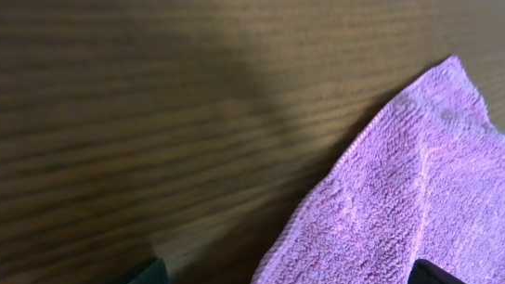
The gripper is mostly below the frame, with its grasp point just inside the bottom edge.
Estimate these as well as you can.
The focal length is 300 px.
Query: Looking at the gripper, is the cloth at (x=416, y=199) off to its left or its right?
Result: Looks like right.
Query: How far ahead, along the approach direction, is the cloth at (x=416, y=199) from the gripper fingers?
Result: 74 millimeters more.
